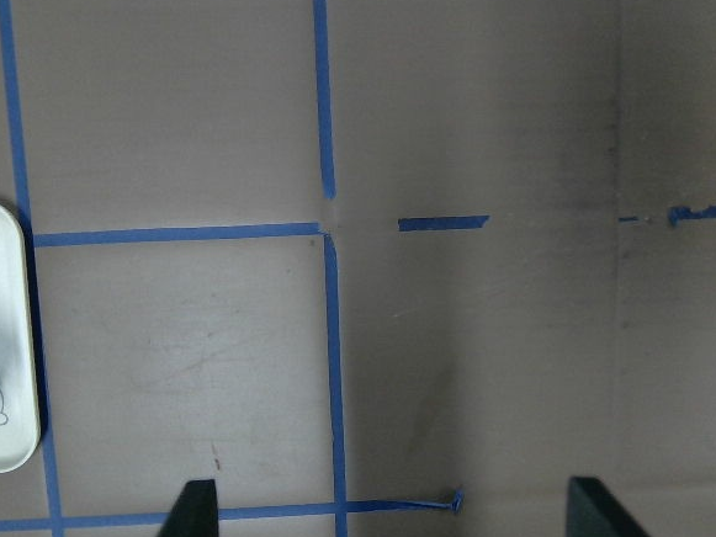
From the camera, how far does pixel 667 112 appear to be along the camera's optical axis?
18.28 inches

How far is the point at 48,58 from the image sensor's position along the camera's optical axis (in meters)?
0.436

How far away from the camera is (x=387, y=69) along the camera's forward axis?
17.71 inches

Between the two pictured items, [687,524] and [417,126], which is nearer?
[417,126]

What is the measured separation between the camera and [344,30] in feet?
1.460

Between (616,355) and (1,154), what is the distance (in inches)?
20.64

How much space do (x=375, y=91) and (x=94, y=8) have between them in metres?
0.223

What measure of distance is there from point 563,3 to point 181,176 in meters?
0.330

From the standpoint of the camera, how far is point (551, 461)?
49.0 cm

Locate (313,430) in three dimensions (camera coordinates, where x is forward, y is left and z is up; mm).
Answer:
(477, 37, -136)

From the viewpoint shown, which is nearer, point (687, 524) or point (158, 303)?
point (158, 303)

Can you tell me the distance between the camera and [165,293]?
0.459m

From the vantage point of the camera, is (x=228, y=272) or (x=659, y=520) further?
(x=659, y=520)

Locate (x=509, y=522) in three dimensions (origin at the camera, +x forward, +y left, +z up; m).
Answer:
(0.494, -0.132, -0.222)

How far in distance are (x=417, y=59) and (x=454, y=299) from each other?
7.64 inches

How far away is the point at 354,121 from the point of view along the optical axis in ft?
1.485

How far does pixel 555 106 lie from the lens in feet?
1.507

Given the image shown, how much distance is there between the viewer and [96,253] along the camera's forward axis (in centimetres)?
45.3

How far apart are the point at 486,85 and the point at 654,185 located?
0.532 ft

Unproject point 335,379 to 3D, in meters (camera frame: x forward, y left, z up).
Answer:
(0.474, 0.019, -0.093)

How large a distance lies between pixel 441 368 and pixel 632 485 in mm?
201
